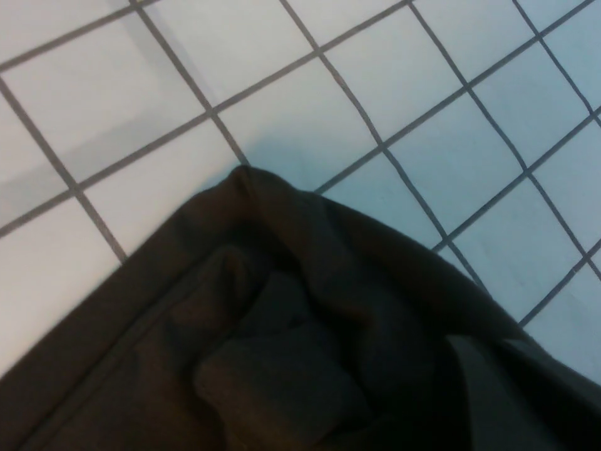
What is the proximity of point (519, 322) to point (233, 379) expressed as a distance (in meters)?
0.108

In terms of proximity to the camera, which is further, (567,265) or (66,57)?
(567,265)

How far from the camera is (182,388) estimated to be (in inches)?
5.87

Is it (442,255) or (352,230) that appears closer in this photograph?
(352,230)

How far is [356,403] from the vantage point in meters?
0.150

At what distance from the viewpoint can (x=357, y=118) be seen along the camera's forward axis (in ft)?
0.631

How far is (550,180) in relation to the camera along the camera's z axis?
21.8 cm

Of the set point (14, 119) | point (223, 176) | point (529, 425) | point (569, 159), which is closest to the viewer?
point (529, 425)

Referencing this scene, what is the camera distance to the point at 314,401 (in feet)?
0.476

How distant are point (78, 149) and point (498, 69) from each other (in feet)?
0.513

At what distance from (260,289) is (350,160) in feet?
0.182

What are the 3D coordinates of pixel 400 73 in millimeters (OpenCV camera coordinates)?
(35, -54, 203)

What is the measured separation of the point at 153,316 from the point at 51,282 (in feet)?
0.091

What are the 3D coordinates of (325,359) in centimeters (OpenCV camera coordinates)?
(0.7, 3.7, 15.4)

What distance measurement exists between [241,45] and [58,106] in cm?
6.0

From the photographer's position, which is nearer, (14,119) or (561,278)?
(14,119)

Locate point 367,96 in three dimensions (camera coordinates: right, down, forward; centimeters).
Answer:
(2.3, -4.4, 19.6)

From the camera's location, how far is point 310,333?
6.22 inches

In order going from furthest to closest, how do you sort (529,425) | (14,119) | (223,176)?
(223,176), (14,119), (529,425)

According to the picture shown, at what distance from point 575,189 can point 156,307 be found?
16.4 centimetres

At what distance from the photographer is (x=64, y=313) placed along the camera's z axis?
0.479 feet

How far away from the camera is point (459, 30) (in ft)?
0.713

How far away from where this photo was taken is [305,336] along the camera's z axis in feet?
0.514
